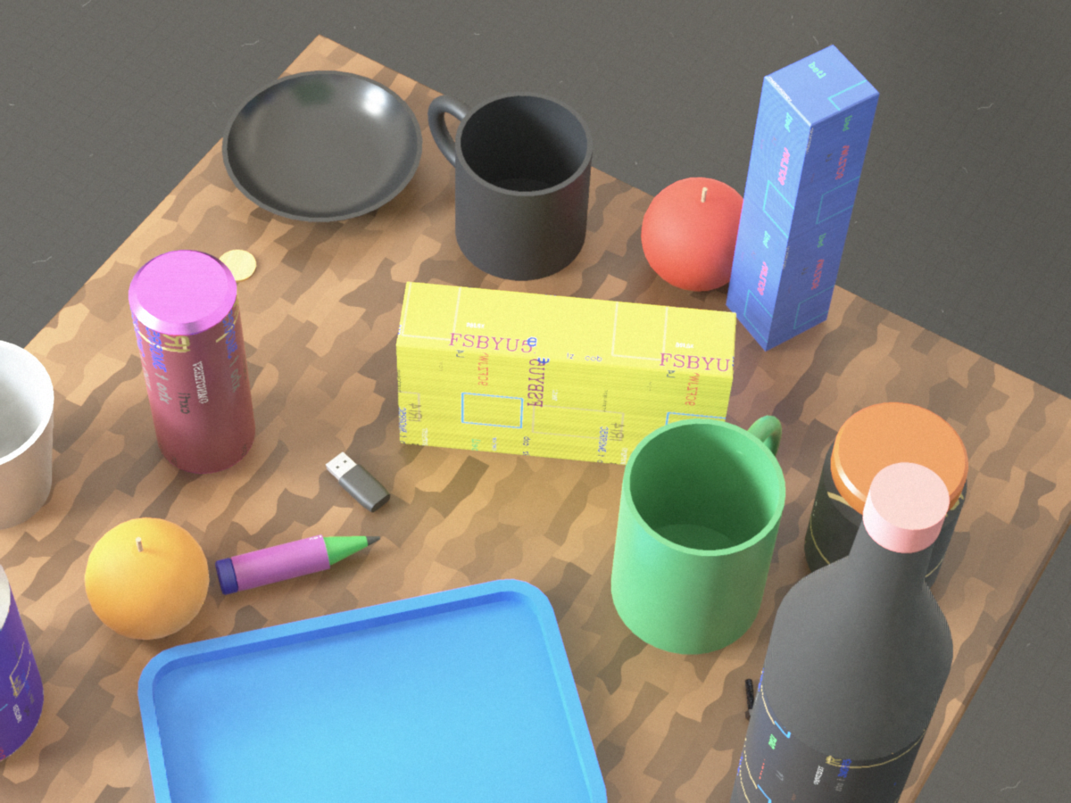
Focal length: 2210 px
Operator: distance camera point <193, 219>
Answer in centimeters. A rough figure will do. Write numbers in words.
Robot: One hundred twenty-nine centimetres.
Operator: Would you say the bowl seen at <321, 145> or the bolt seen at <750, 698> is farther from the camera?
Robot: The bowl.
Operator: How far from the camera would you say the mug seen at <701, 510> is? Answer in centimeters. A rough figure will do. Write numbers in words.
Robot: One hundred sixteen centimetres.
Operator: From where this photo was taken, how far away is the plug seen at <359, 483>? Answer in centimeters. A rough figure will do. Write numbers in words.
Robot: One hundred eighteen centimetres.
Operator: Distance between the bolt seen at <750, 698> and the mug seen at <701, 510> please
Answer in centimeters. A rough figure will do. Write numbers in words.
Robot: Eleven centimetres.
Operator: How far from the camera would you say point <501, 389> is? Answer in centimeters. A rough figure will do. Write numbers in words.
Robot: One hundred fifteen centimetres.
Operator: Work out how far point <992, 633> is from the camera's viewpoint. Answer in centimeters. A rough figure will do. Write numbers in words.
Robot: One hundred fifteen centimetres.
